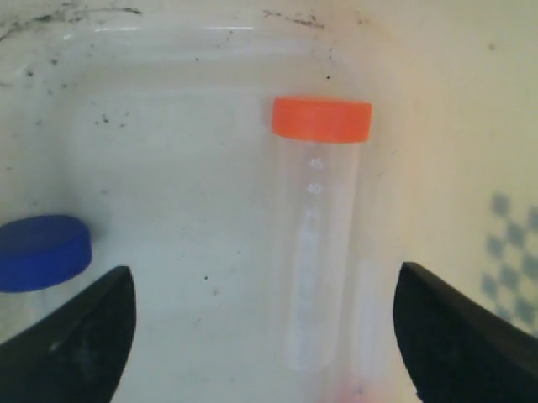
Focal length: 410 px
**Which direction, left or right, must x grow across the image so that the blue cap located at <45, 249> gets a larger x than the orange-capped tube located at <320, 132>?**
left

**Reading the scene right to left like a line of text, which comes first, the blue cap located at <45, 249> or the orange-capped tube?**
the orange-capped tube

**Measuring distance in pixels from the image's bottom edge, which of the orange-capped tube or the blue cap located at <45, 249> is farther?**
the orange-capped tube

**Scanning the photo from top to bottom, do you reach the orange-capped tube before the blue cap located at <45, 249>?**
yes

